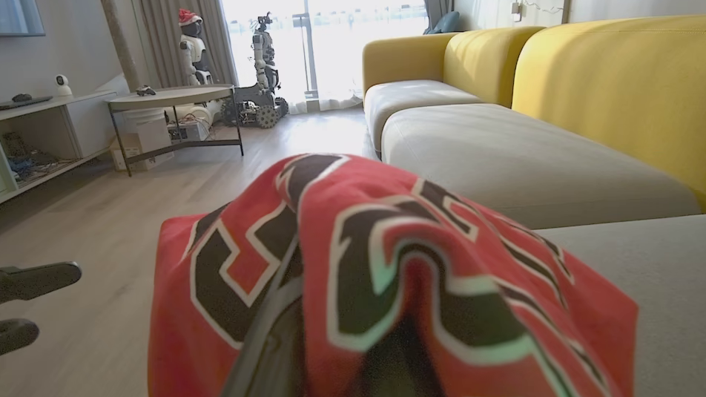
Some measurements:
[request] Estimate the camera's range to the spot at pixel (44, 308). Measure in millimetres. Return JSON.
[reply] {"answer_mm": 1067}
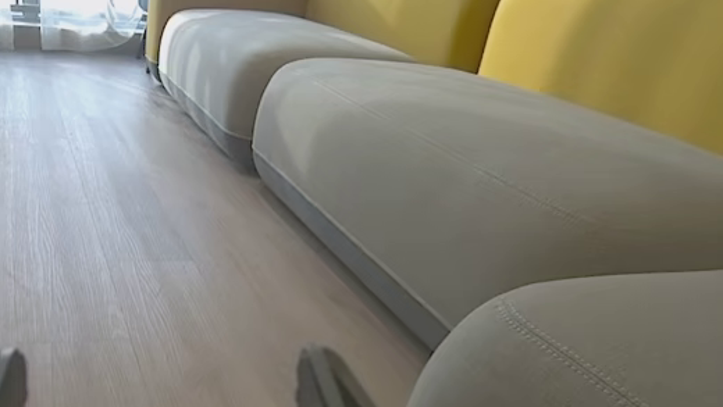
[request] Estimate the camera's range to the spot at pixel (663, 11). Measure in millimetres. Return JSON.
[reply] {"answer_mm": 1494}
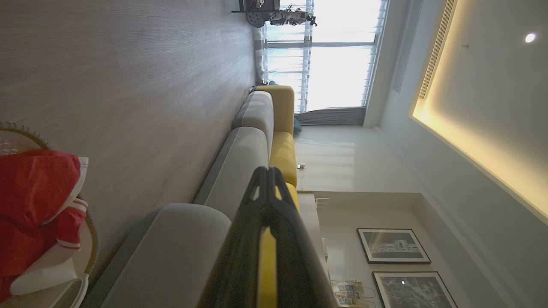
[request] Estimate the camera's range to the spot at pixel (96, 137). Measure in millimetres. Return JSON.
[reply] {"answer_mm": 544}
